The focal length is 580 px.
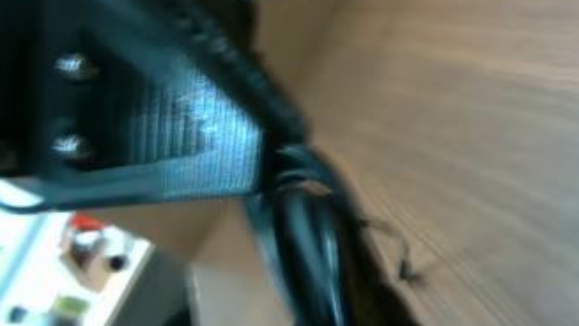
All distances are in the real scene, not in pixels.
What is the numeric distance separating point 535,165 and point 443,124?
0.122 meters

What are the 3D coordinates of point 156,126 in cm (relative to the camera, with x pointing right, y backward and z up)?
(-2.9, -13.5, 0.8)

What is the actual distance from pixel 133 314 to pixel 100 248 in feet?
1.041

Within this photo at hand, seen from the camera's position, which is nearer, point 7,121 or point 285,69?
point 7,121

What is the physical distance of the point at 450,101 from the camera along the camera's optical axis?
44.5cm

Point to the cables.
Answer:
[321,250]

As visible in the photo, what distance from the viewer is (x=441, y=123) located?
440 millimetres

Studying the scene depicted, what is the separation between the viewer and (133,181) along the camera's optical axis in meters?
0.142

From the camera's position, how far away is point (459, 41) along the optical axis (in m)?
0.477

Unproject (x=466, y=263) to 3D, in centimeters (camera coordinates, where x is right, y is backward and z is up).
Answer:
(10.9, -34.1, -6.1)

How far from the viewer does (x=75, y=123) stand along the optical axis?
0.152 meters

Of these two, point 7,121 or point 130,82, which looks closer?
point 130,82

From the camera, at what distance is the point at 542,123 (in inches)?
13.10

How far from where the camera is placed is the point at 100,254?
2.094 metres

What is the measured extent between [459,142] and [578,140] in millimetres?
113

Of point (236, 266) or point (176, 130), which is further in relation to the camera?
point (236, 266)

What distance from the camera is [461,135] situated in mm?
409

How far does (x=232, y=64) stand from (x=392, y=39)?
51.5cm
